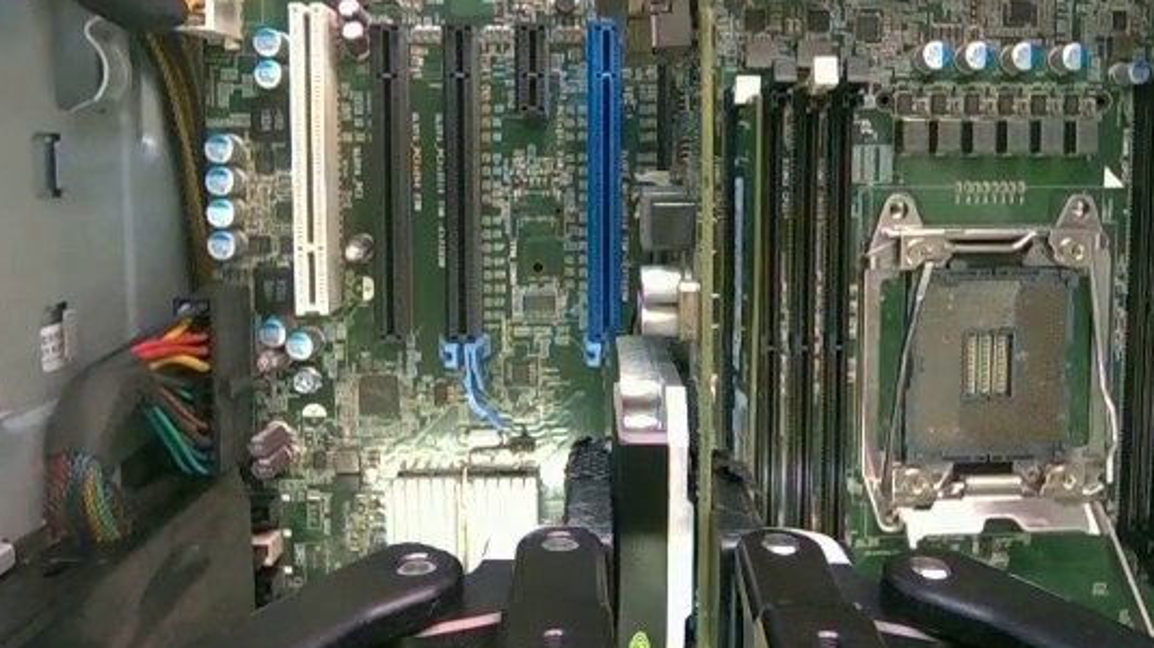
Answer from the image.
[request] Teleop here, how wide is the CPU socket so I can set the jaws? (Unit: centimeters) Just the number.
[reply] 7.3
